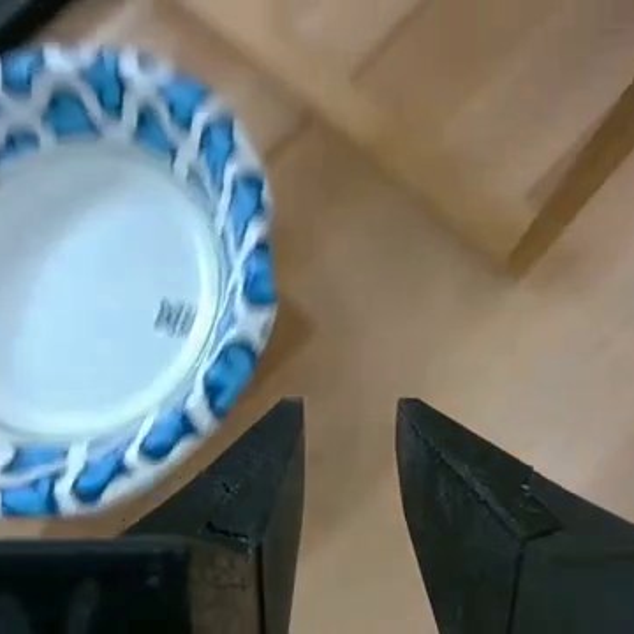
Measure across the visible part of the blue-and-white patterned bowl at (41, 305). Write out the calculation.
Real size ~ 17.4 cm
Edge pixels: (26, 51), (54, 515)
Apparent size = sqrt((54 - 26)**2 + (515 - 51)**2) = 465 px
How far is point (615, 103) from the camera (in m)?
0.244
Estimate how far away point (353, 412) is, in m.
0.231
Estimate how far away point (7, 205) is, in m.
0.245
